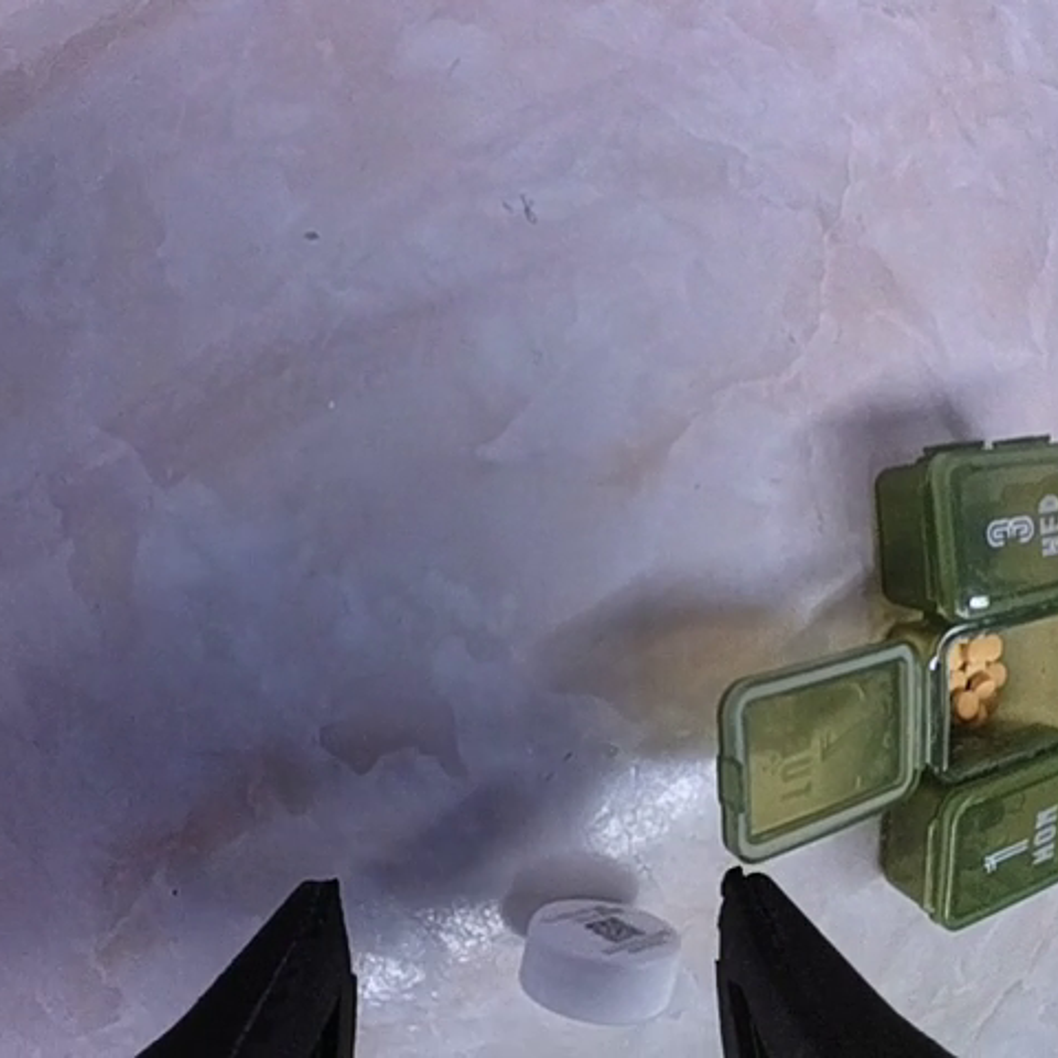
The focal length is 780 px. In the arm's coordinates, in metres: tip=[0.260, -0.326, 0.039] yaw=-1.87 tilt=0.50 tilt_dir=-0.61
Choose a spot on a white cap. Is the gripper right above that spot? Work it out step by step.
White cap: at (598, 959)
Going straight down, the gripper lands at: (501, 833)
Gap right in the image ≈ 0.012 m
Gap up in the image ≈ -0.015 m
Image right, in the arm's axes = (cos(yaw), sin(yaw)) = (cos(-1.87), sin(-1.87)) = (-0.295, -0.956)
Image up, in the arm's axes = (-sin(yaw), cos(yaw)) = (0.956, -0.295)
Move = gap right × image right + gap up × image up = 0.012 × (-0.295, -0.956) + (-0.015) × (0.956, -0.295) = (-0.018, -0.007) m
Goal = tip + move = (0.260, -0.326) + (-0.018, -0.007) = (0.242, -0.333) m
Length of the move = √((-0.018)² + (-0.007)²) = 0.019 m
Lined up (within 0.02 m)? 0.019 < 0.02, so yes
